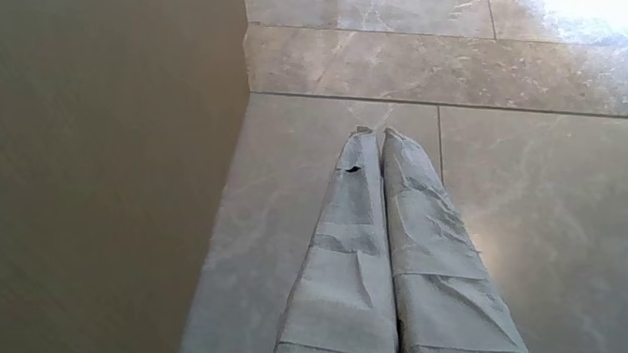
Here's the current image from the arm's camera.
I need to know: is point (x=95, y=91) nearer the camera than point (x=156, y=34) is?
yep
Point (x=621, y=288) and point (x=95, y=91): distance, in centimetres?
82.1 cm
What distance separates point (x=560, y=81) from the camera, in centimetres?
112.0 cm
